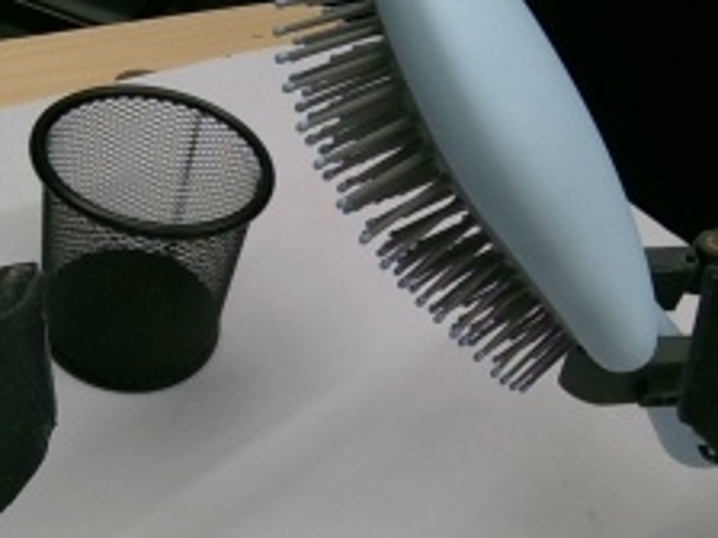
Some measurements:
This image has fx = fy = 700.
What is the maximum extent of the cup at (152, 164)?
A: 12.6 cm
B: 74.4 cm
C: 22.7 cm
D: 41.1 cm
A: 12.6 cm
